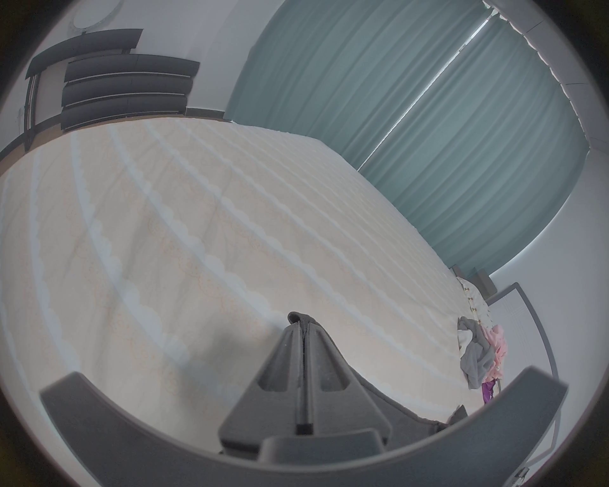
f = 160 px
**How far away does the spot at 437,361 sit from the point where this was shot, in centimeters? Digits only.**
24

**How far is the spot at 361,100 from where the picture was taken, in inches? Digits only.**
39

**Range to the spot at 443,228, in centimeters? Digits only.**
116

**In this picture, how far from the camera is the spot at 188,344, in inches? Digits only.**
4

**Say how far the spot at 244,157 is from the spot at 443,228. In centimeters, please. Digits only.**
159

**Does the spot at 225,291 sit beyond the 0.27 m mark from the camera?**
no

